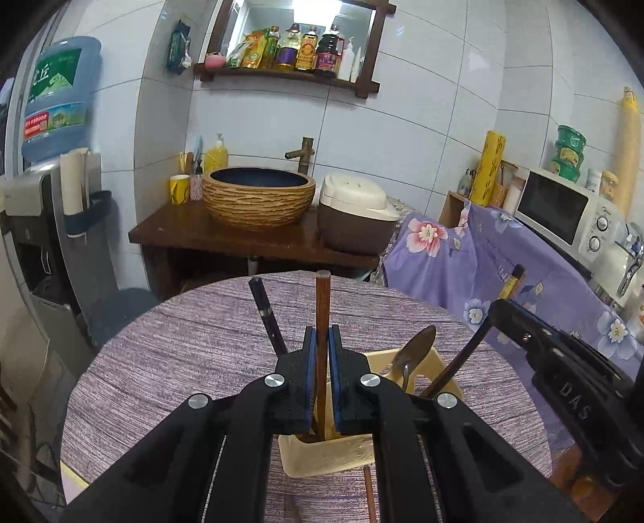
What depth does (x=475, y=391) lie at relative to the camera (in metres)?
0.336

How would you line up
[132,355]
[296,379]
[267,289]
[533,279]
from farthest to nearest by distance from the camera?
[533,279] → [267,289] → [132,355] → [296,379]

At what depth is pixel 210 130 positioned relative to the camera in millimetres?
867

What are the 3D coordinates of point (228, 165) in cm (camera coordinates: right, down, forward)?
(-41.3, -46.2, 96.3)

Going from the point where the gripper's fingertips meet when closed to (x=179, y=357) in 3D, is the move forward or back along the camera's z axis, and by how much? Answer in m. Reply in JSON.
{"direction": "forward", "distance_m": 0.179}

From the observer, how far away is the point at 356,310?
485 mm

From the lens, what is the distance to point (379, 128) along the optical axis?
946mm

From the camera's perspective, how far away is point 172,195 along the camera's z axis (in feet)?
2.683

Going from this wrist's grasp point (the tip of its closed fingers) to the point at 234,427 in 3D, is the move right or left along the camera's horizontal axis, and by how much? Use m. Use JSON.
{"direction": "left", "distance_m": 0.024}

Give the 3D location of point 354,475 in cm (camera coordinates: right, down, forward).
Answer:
(3.8, 24.3, 21.5)

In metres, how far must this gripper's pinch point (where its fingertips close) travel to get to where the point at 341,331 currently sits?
0.311

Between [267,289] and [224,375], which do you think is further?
[267,289]

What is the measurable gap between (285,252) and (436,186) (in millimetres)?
885

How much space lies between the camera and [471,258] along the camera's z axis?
82.1cm

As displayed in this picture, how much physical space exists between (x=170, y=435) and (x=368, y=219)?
0.631 m

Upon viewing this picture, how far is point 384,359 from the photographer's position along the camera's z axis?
0.669 feet

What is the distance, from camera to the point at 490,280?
78.9cm

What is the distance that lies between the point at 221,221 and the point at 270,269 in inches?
11.30

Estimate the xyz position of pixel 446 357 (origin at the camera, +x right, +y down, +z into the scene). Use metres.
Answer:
(0.236, 0.165, 0.405)

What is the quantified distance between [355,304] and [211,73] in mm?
1055

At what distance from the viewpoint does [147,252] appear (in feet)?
2.371

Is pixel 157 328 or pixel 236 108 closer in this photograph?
pixel 157 328

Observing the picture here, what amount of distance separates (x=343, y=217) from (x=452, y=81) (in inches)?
38.78

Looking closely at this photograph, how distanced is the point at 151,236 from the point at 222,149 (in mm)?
491

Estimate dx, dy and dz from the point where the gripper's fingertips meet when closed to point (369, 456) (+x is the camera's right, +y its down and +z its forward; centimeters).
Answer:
(5.0, 16.3, 7.4)

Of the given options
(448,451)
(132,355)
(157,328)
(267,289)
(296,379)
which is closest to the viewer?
(448,451)

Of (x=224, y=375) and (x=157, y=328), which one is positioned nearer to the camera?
(x=224, y=375)
